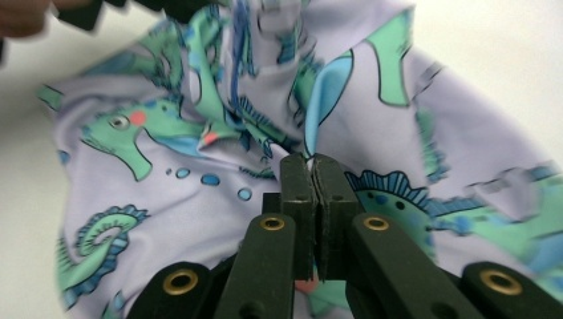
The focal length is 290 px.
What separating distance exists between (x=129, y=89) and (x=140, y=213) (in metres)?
0.089

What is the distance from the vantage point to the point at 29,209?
5.42 inches

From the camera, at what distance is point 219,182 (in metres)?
0.133

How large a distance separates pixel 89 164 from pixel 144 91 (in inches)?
2.12

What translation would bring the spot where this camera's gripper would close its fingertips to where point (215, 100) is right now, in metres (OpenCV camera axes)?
(-0.040, -0.034, 0.024)

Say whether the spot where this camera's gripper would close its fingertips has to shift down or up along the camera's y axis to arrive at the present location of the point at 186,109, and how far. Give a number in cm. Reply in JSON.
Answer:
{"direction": "up", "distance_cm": 3.4}

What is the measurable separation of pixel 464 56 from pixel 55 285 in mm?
267

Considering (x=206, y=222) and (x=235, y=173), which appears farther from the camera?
(x=235, y=173)

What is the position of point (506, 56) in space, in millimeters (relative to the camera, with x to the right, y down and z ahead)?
(158, -72, 200)

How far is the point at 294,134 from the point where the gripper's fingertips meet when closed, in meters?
0.025

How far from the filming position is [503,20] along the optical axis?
0.225 m

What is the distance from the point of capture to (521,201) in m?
0.132

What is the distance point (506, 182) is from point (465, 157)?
0.021m

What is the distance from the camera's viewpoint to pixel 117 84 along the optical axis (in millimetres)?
172

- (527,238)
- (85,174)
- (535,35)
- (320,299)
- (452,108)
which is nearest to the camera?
(320,299)

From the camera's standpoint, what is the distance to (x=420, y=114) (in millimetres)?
163

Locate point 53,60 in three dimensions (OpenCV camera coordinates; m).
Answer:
(-0.160, -0.070, 0.202)

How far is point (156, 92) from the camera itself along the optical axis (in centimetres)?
17.2

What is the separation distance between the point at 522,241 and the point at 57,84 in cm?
24.0

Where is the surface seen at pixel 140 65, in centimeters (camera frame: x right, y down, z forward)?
(-9.2, -6.1, 18.7)

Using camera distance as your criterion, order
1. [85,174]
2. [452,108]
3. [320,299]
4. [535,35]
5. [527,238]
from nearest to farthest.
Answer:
[320,299], [527,238], [85,174], [452,108], [535,35]

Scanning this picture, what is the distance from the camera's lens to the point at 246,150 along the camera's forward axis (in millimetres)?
138

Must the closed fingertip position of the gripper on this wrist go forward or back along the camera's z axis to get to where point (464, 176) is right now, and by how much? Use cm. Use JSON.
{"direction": "forward", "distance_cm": 3.1}

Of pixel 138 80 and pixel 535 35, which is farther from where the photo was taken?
pixel 535 35

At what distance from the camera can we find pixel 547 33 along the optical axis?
214 millimetres

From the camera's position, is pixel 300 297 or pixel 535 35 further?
pixel 535 35

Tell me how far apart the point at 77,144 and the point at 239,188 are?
0.317 ft
